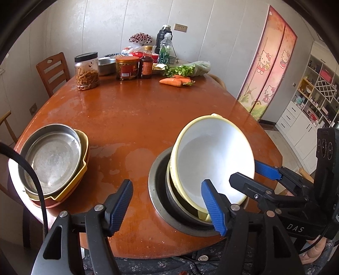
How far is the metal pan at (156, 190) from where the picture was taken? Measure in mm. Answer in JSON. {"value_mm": 151}
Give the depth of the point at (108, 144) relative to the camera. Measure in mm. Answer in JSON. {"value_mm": 239}
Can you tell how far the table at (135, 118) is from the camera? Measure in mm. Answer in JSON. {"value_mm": 305}
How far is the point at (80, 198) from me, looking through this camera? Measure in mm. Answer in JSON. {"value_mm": 156}
